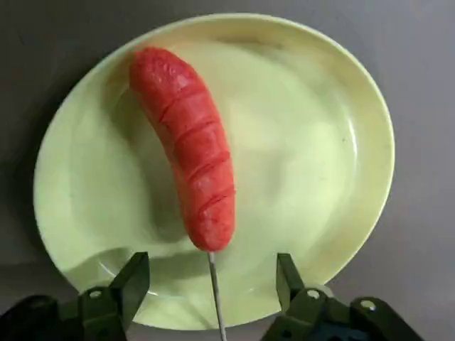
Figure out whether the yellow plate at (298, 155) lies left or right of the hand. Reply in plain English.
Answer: The yellow plate at (298, 155) lies to the gripper's right.
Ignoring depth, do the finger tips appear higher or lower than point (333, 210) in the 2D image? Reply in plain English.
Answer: The finger tips are lower in the 2D image.
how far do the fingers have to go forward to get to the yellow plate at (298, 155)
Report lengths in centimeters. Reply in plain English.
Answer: The remaining forward travel before the fingers are even with the yellow plate at (298, 155) is 1.3 cm.
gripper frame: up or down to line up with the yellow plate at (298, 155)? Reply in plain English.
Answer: For pointing at the yellow plate at (298, 155), the required vertical shift in the tool frame is up.
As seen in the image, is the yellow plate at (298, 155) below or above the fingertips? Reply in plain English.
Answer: In the image, the yellow plate at (298, 155) is above the fingertips.
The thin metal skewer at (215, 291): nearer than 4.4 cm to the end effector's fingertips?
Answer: Yes
